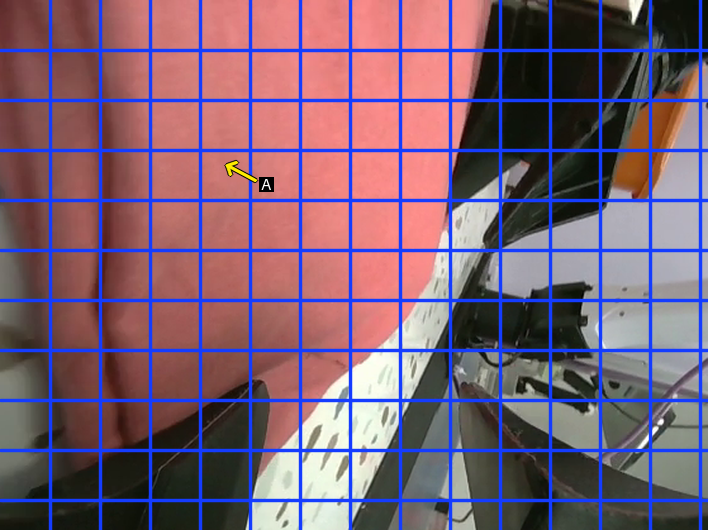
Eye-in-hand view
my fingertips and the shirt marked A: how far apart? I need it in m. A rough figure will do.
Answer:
0.07 meters
